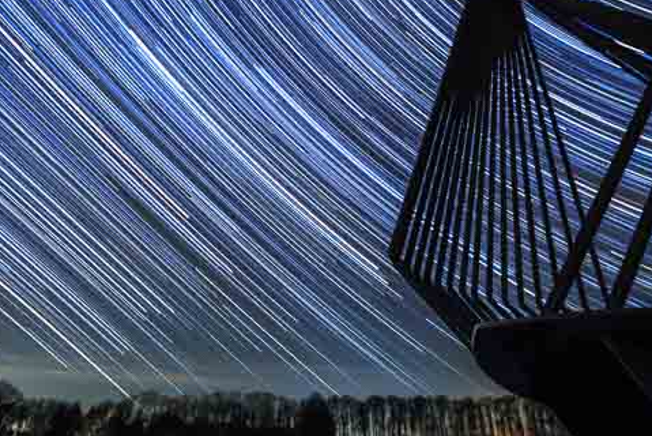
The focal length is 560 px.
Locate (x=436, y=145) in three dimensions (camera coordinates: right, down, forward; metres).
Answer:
(3.35, -2.24, 16.63)

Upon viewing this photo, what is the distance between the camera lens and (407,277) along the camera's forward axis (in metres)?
13.9

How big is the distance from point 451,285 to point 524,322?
16.0 ft

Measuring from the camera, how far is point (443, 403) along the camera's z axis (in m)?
73.9

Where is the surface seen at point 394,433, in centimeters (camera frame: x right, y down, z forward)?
(779, 2321, 6749)

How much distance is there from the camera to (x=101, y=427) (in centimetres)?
5949

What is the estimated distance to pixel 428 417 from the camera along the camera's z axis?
69.4 metres

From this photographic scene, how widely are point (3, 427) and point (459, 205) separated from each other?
51692 millimetres

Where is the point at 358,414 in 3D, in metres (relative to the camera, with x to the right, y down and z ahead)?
(3.96, 21.69, 69.03)

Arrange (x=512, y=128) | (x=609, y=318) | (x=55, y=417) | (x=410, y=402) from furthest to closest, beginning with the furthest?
(x=410, y=402) > (x=55, y=417) > (x=512, y=128) > (x=609, y=318)

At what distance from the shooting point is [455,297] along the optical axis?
1225 cm

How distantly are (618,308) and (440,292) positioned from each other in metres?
5.07

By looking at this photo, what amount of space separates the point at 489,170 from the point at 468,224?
1512mm

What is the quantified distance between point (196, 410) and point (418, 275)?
225 ft

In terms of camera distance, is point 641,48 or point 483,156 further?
point 483,156

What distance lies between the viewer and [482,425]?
6668cm

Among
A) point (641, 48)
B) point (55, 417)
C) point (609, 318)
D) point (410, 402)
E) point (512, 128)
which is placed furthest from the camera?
point (410, 402)

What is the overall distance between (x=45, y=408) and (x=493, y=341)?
65280mm

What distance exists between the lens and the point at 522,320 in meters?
8.31

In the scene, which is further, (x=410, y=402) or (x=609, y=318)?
(x=410, y=402)

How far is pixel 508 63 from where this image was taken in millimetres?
14230

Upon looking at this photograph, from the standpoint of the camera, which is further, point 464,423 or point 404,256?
point 464,423

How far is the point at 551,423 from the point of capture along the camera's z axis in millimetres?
67666
